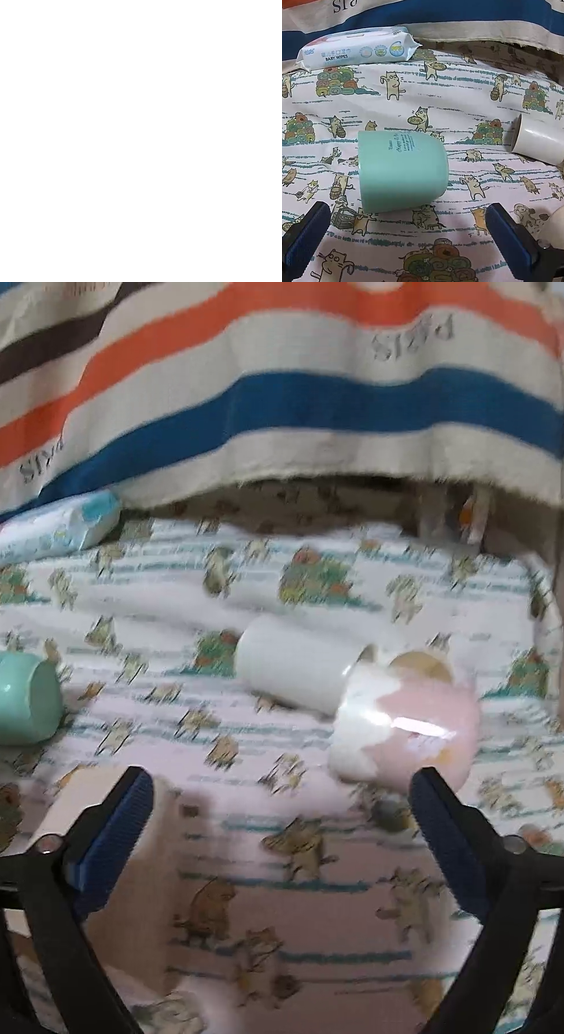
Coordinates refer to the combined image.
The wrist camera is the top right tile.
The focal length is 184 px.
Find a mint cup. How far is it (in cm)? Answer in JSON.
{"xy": [401, 171], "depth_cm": 16.6}
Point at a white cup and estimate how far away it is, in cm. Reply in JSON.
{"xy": [539, 142], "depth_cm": 27.3}
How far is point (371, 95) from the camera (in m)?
0.303
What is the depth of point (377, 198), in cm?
16.5
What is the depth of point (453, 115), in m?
0.331
